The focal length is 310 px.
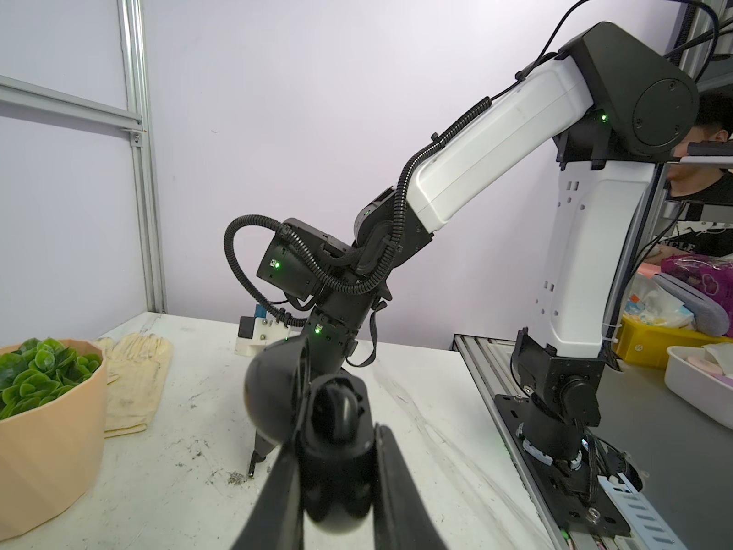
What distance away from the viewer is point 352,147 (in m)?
0.637

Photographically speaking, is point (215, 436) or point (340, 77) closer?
point (215, 436)

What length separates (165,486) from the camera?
313mm

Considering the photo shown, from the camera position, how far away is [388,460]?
7.9 cm

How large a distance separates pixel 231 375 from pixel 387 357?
11.34 inches

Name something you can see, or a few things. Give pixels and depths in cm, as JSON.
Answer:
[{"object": "black charging case", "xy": [327, 429], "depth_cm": 8.0}]

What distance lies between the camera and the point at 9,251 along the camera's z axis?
41.1 centimetres

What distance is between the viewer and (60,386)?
0.890ft

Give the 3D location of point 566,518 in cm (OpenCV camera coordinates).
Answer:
(20.5, 23.5, 34.2)

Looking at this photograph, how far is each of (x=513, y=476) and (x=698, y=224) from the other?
0.598m

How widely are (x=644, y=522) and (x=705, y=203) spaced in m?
0.556

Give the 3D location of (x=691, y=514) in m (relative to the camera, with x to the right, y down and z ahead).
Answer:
(0.357, 0.247, 0.379)

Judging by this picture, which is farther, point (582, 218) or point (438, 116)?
point (438, 116)

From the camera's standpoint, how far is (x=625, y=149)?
28.9 cm

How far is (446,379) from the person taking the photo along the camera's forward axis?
56.5 centimetres

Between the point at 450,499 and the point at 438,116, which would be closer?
the point at 450,499

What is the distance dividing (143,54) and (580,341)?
86.8 cm

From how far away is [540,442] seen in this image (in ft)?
1.333
